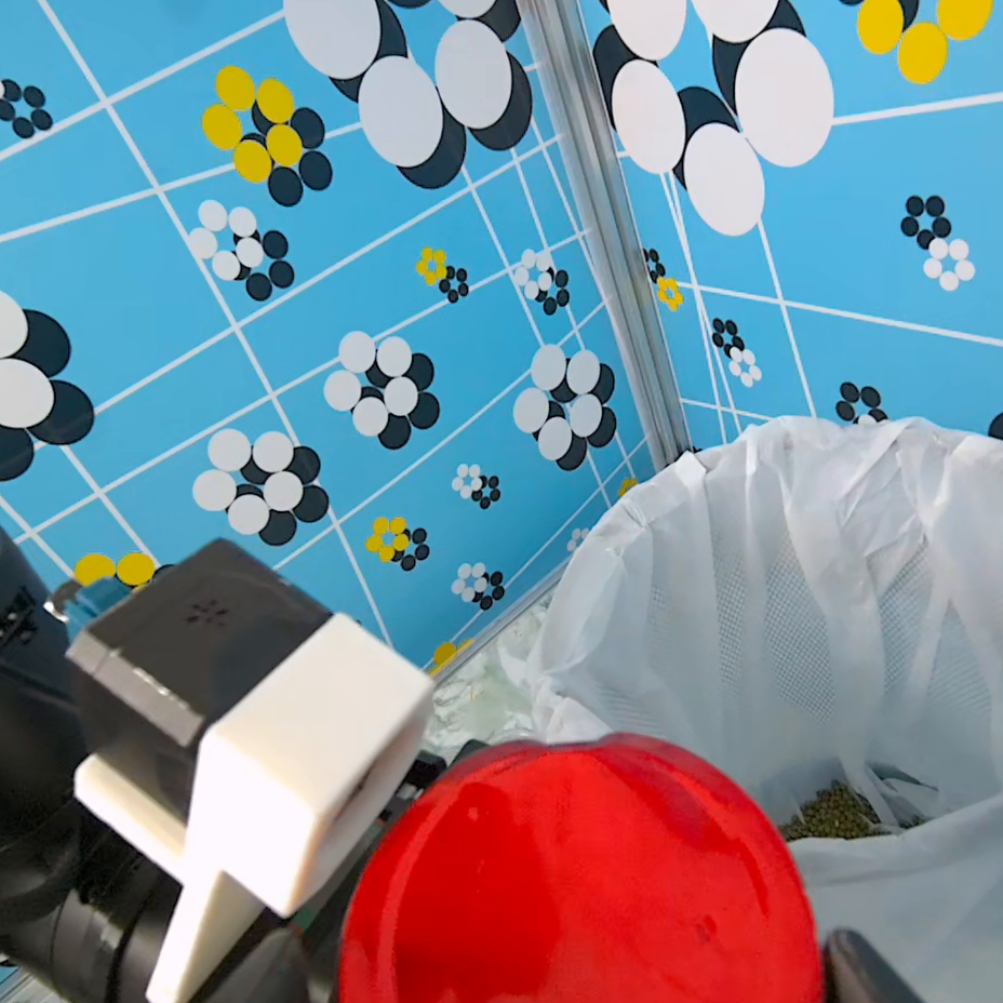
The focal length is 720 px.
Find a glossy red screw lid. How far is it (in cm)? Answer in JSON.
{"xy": [578, 976], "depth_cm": 8.3}
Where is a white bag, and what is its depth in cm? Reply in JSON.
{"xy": [859, 603], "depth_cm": 42.1}
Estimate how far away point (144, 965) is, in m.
0.17
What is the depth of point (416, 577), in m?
0.77
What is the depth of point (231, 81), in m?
0.54
